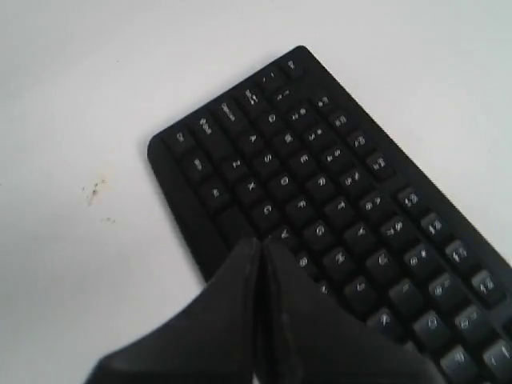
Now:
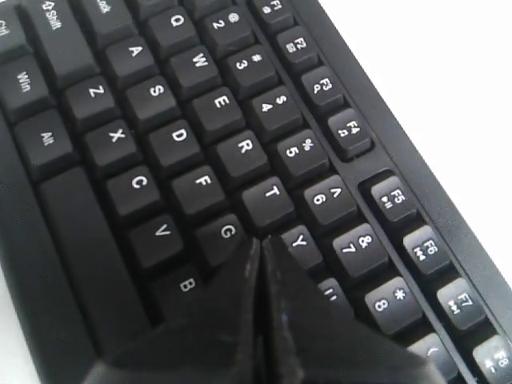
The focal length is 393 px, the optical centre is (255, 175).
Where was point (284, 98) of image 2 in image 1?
[339, 152]
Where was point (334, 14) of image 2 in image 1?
[361, 95]
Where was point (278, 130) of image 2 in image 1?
[339, 170]
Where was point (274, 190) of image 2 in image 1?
[342, 204]
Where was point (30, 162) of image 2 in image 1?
[208, 206]
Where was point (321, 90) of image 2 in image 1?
[359, 145]
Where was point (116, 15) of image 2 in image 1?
[239, 121]
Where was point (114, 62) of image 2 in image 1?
[242, 146]
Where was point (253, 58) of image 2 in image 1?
[317, 131]
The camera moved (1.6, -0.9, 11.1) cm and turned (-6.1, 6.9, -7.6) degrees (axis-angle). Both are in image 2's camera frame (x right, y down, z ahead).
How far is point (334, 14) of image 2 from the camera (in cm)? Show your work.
Same point in image 1: (361, 95)
Lens distortion: small
Without the rotation = (361, 95) rotated by (6.1, -6.9, 7.6) degrees = (326, 65)
Disparity in y = 65 - 14 = 51 px
Pixels from centre = 65 - 175 = -110 px
Depth = (focal length * move down - pixels from centre * move ahead) / disparity = (393 * (-0.9) - (-110) * 11.1) / 51 = (-353.7 - (-1221)) / 51 = 867.3 / 51 = 17.0 cm
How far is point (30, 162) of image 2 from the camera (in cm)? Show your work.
Same point in image 1: (208, 206)
Lens distortion: small
Without the rotation = (208, 206) rotated by (6.1, -6.9, 7.6) degrees = (158, 155)
Disparity in x = 158 - 30 = 128 px
Pixels from centre = 158 - 255 = -97 px
Depth = (focal length * move right - pixels from centre * move ahead) / disparity = (393 * 1.6 - (-97) * 11.1) / 128 = (628.8 - (-1076.7)) / 128 = 1705.5 / 128 = 13.3 cm
